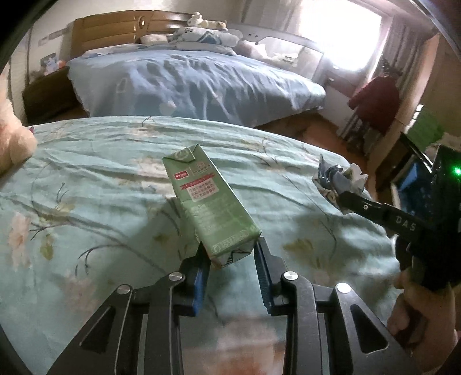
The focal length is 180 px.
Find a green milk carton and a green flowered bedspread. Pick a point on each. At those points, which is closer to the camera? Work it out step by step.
Green milk carton: pixel (228, 232), depth ≈ 9.1 cm
Green flowered bedspread: pixel (90, 220), depth ≈ 11.7 cm
Compare the depths: 9.1 < 11.7
Answer: green milk carton
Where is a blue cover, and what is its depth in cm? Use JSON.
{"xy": [202, 85], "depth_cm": 33.5}
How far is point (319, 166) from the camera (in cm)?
18.7
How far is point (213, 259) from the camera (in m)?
0.088
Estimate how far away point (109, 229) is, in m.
0.120
